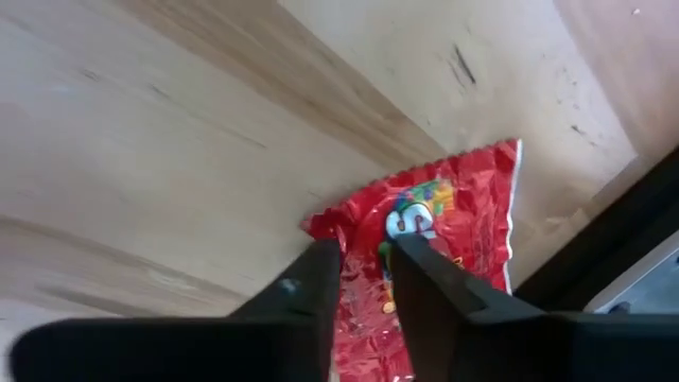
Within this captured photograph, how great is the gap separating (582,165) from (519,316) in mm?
78

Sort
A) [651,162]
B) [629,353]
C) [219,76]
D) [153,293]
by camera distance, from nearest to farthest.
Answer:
[629,353] < [219,76] < [153,293] < [651,162]

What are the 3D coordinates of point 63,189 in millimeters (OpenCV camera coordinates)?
(-56, 0, 70)

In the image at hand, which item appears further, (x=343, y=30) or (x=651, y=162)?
(x=651, y=162)

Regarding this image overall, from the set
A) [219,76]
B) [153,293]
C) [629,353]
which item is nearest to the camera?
[629,353]

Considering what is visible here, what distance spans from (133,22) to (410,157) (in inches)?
2.60

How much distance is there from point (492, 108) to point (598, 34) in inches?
1.28

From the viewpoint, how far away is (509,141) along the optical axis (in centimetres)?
9.7

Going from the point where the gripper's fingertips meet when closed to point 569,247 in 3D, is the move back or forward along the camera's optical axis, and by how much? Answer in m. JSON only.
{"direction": "forward", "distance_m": 0.021}

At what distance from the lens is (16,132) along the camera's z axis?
6.3cm

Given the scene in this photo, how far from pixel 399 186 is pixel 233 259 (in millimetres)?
48

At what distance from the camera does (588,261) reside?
129 millimetres

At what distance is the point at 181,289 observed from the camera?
91mm

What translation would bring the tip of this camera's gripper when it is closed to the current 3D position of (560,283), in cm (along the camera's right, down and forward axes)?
(7.5, 1.8, 2.2)

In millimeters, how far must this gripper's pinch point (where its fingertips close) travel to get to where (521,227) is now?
54

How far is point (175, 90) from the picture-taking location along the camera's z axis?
6.7 centimetres

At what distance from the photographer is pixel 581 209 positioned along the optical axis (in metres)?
0.123

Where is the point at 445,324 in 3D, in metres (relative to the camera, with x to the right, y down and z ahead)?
(0.021, 0.026, 0.066)

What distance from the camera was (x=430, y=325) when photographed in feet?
0.240

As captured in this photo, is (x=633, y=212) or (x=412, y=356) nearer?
(x=412, y=356)

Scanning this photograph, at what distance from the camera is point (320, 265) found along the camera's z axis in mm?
78

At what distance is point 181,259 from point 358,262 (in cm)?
4.6

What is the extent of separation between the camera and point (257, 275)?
3.78 inches

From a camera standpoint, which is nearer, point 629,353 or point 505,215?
point 629,353

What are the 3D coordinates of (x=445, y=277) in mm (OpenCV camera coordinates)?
(23, 19, 73)

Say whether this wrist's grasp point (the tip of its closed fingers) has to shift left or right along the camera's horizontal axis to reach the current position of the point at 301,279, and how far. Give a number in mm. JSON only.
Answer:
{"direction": "left", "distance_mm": 18}
